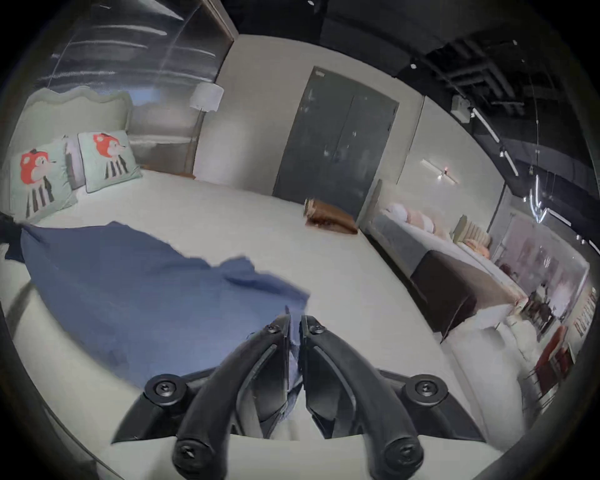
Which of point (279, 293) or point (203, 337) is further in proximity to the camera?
point (279, 293)

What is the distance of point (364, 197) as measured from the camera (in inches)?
107.67

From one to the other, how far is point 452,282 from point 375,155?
7.130 ft

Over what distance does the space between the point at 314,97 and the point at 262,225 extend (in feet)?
8.046

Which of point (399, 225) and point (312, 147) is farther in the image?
point (312, 147)

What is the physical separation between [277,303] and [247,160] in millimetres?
2560

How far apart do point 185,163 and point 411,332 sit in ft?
9.496

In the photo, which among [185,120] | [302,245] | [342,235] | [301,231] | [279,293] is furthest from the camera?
[185,120]

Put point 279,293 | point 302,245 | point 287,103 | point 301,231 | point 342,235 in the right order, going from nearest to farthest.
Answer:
1. point 279,293
2. point 302,245
3. point 301,231
4. point 342,235
5. point 287,103

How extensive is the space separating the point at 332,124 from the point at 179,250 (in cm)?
263.8

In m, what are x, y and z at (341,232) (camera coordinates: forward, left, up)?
(0.867, -0.207, 0.045)

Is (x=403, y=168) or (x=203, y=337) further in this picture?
(x=403, y=168)

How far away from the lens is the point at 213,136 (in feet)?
7.155

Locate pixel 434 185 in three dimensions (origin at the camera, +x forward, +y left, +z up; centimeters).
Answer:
(257.6, -249.4, 102.4)

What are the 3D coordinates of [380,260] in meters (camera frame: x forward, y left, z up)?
(0.716, -0.345, -0.084)

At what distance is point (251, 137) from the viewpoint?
2.246m

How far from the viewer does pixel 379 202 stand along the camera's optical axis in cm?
251.4

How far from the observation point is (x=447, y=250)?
61.89 inches

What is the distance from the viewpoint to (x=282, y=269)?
1.517ft

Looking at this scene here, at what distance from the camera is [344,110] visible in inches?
83.13

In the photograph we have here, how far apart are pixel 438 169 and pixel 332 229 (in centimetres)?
312.8

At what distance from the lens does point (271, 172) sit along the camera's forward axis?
2.505 meters

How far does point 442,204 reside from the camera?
107.59 inches
